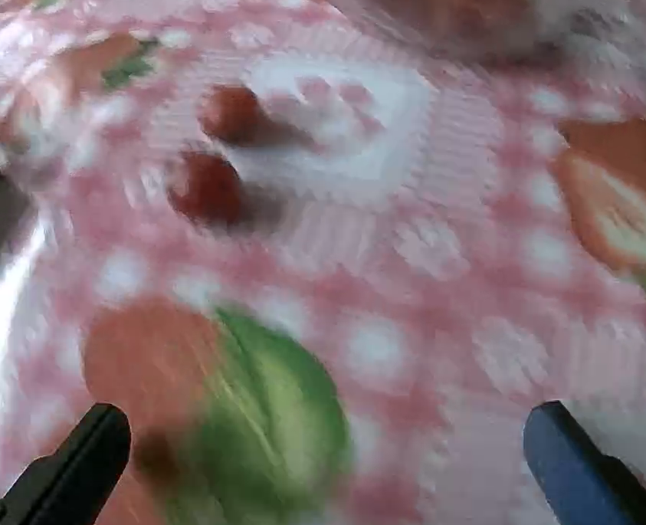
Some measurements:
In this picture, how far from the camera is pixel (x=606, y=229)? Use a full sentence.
The distance between the lens and pixel (x=606, y=229) is 14.0 centimeters.

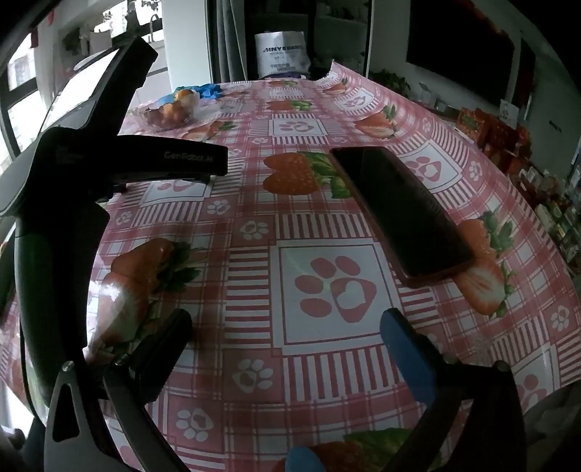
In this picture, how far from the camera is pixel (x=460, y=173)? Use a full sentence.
The distance between the lens and pixel (x=460, y=173) is 16.2 centimeters.

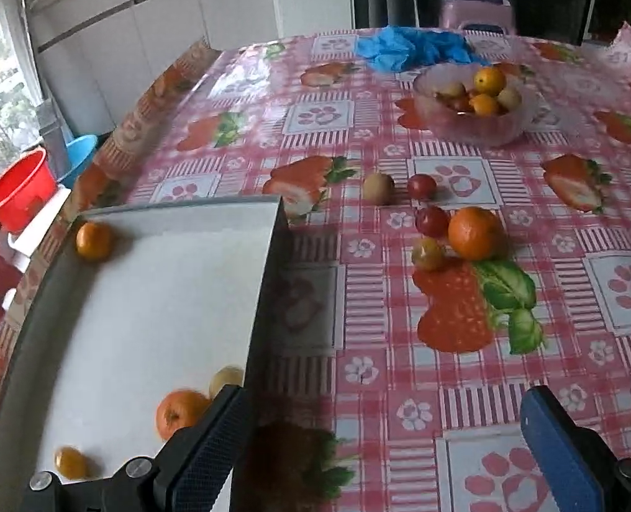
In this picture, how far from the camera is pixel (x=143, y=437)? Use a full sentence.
The distance between the lens and pixel (x=143, y=437) is 20.8 centimeters.

